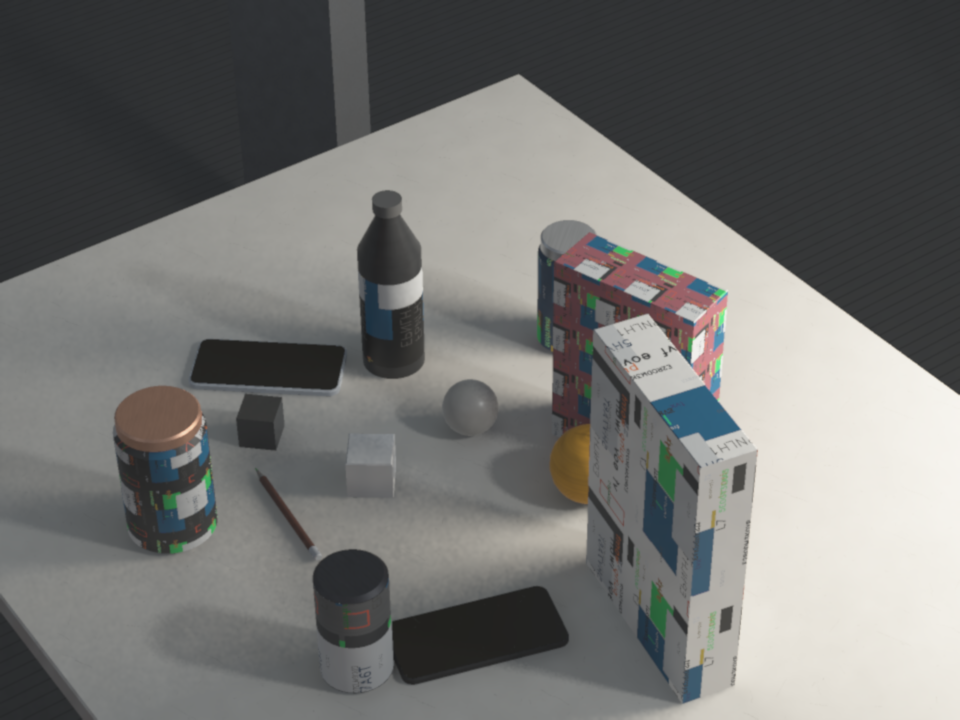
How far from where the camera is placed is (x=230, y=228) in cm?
248.2

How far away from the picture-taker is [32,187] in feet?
13.31

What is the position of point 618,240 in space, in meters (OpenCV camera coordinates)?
(0.155, -0.134, 2.458)

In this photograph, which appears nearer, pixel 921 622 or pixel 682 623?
pixel 682 623

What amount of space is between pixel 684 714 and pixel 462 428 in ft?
1.32

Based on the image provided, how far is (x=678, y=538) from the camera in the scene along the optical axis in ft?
6.03

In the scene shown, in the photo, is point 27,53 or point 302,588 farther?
point 27,53

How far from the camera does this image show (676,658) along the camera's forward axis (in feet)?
6.29

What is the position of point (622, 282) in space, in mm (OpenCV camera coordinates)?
(133, -72, 2044)

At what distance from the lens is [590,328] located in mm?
2089

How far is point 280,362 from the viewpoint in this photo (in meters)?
2.29

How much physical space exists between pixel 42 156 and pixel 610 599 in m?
2.38

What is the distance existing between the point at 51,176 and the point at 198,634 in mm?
2229

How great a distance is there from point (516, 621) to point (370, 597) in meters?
0.18

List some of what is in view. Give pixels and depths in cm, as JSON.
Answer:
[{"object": "cube", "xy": [260, 422], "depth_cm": 217.3}, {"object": "block", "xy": [371, 465], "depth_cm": 211.3}]

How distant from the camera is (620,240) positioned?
2.46 m

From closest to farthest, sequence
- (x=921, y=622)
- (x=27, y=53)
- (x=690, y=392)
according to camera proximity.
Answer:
(x=690, y=392) → (x=921, y=622) → (x=27, y=53)

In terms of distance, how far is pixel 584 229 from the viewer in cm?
224.6
